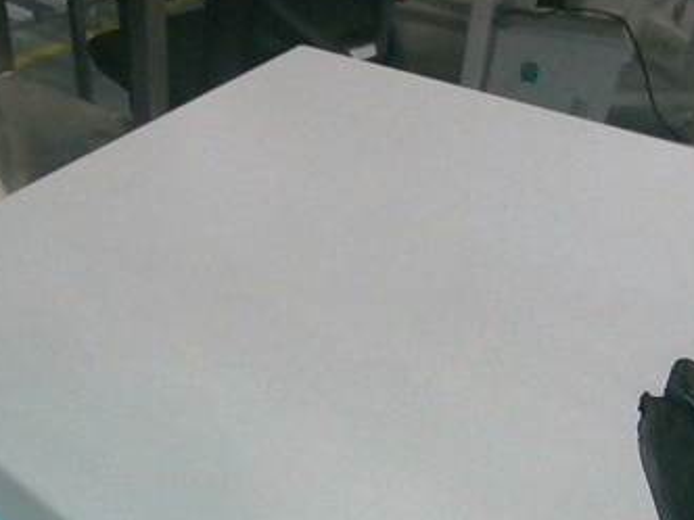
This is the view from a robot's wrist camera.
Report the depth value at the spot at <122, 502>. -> 387 mm.
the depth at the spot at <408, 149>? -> 700 mm.
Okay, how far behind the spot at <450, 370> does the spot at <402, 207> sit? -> 140 mm.
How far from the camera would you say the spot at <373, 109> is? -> 758 mm.
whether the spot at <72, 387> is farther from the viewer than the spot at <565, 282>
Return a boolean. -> False
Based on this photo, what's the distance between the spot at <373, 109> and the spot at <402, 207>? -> 167 mm.
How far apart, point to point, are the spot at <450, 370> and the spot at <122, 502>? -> 192 mm.
